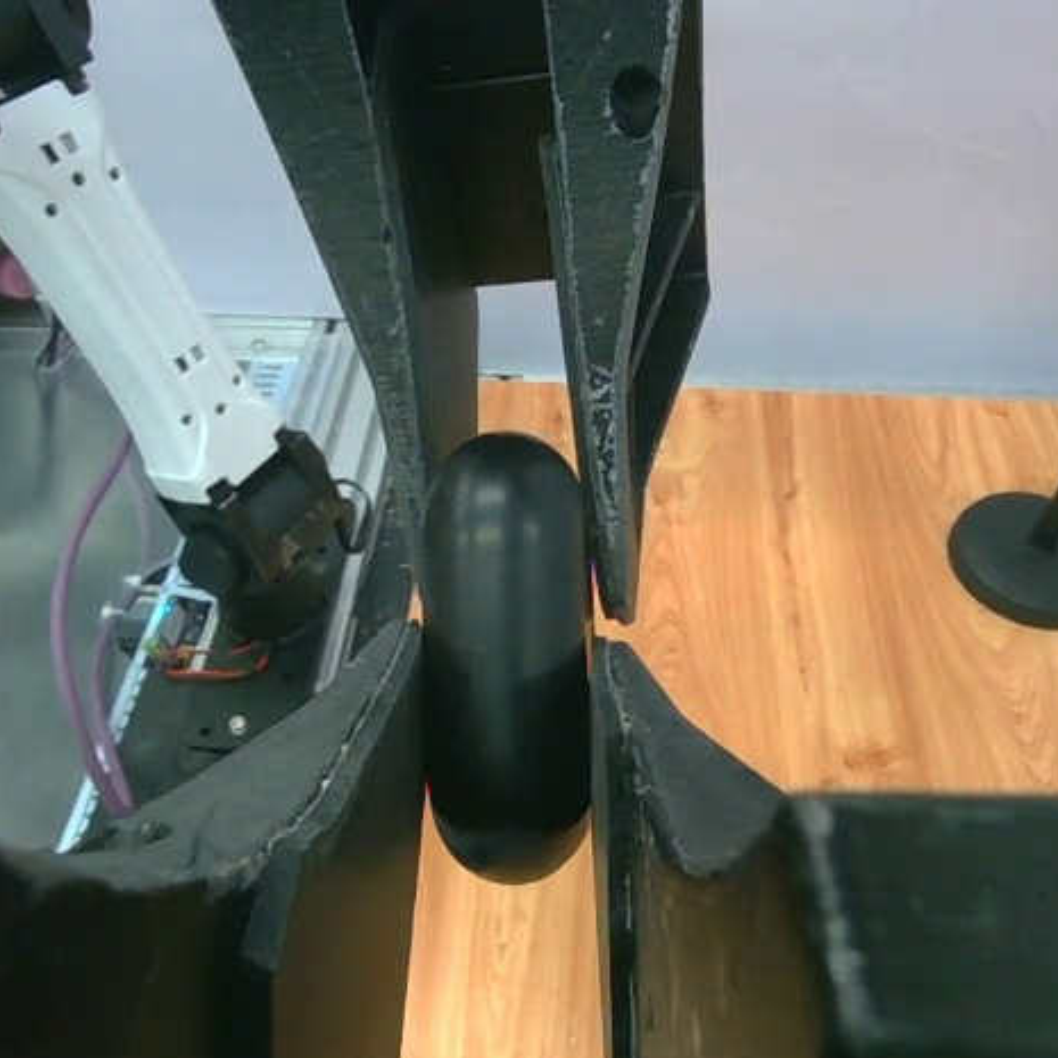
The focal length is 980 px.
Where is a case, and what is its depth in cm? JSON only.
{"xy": [506, 649], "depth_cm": 13.3}
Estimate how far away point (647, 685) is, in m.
0.12
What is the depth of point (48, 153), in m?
0.41
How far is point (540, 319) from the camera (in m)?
0.81
